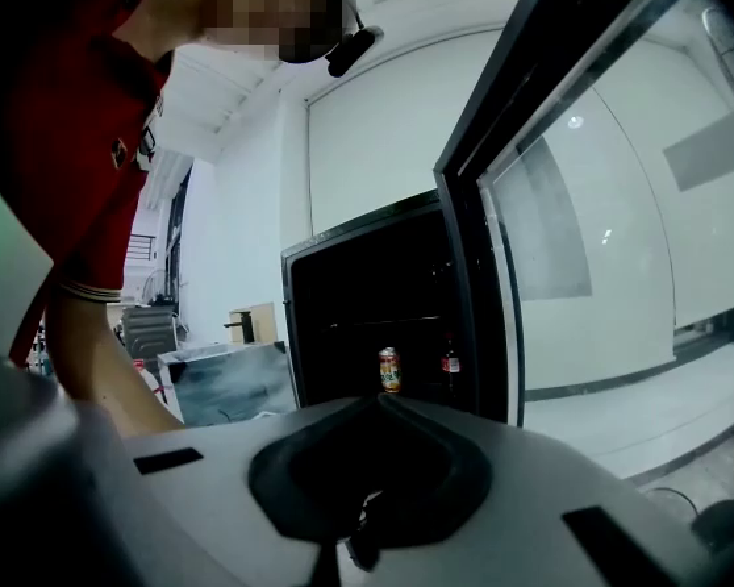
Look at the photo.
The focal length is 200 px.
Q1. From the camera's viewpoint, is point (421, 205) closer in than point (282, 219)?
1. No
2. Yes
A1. 2

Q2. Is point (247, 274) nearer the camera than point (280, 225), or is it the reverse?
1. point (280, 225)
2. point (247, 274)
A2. 1

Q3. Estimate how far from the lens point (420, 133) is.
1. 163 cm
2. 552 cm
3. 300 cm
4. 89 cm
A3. 4

